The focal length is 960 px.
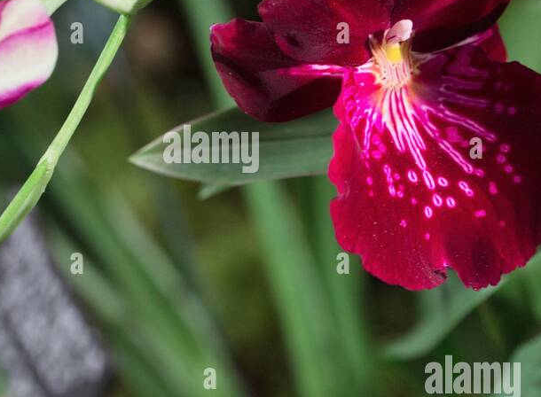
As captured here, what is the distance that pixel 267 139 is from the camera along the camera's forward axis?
270 millimetres

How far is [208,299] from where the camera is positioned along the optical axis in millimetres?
716

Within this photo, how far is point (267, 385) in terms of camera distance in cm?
88

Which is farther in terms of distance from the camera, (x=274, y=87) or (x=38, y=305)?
(x=38, y=305)

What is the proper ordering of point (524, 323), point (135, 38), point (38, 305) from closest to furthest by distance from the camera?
1. point (524, 323)
2. point (38, 305)
3. point (135, 38)

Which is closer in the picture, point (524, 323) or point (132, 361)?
point (524, 323)

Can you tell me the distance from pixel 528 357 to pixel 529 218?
3.5 inches

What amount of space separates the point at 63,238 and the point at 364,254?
0.45 metres

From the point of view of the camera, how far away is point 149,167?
0.28 meters

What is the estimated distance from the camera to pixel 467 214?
0.24 m

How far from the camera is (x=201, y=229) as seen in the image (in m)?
0.92

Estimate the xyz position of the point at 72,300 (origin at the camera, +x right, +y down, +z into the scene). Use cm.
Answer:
(-11, 6, 52)

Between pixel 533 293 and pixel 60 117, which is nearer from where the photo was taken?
pixel 533 293

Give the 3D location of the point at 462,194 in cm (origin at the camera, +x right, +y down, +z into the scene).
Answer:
(5, 0, 24)

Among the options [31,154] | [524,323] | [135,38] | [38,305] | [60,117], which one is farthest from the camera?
[135,38]

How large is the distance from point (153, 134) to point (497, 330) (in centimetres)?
56

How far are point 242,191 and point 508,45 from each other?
384 millimetres

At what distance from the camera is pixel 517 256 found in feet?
0.79

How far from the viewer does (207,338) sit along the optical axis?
0.67m

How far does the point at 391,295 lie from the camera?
854mm

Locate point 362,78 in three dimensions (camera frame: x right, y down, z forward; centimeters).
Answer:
(2, -3, 25)

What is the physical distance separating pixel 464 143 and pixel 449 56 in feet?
0.08

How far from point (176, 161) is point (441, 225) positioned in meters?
0.08
